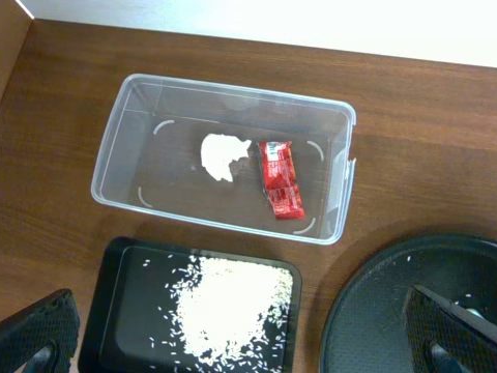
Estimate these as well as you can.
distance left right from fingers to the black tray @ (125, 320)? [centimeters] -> Maybe 16.6 centimeters to the left.
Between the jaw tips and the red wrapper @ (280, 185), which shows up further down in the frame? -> In the frame, the jaw tips appear further down.
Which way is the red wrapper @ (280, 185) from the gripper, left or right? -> I'm going with right.
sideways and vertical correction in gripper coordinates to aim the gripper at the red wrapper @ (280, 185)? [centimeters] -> It's 5.3 centimeters to the right and 14.6 centimeters down in the gripper's frame.
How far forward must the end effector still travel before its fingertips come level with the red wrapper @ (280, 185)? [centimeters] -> Something like 37.7 centimeters.
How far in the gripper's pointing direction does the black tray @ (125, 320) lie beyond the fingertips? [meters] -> Around 0.268 meters to go.
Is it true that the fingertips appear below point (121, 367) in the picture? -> No.
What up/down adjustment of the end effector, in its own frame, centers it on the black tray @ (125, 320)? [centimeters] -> In the tool frame, the vertical correction needed to align with the black tray @ (125, 320) is 30.4 centimeters down.
